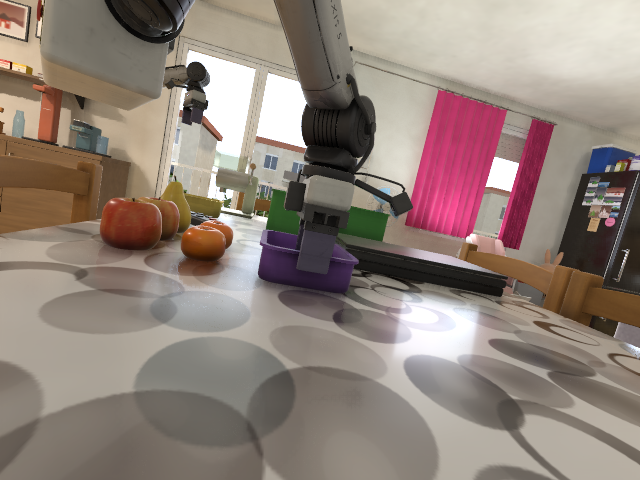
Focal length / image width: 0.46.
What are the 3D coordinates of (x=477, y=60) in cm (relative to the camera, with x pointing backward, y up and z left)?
(-288.1, 168.4, -147.8)

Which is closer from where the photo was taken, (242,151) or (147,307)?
(147,307)

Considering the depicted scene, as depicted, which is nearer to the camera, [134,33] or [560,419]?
[560,419]

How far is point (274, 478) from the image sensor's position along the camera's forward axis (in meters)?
0.128

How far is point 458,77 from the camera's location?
326.9 centimetres

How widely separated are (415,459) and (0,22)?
14.041ft

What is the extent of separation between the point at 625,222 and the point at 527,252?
36.99 inches

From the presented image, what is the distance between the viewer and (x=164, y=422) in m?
0.144

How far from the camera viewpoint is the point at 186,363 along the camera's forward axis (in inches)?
7.61

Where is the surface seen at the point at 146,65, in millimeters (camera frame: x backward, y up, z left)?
(-569, 323, 321)

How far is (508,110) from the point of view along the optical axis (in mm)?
3524

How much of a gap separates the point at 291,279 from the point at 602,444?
12.39 inches

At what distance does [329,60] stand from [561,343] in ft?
1.540

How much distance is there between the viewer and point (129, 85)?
561 millimetres

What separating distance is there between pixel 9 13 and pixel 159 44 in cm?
356.7

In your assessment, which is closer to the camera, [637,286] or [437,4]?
[437,4]

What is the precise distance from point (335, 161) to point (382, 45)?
3229 mm

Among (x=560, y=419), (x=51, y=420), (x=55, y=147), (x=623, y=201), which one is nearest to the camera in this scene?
(x=51, y=420)

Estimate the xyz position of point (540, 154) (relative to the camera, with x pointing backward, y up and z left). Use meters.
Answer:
(-3.565, 0.992, -2.560)

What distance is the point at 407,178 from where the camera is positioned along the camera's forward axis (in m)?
3.458

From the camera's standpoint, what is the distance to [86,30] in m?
0.506

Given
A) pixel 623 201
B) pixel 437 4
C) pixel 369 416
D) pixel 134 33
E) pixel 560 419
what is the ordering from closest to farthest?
1. pixel 369 416
2. pixel 560 419
3. pixel 134 33
4. pixel 437 4
5. pixel 623 201

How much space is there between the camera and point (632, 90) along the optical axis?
2.819 m
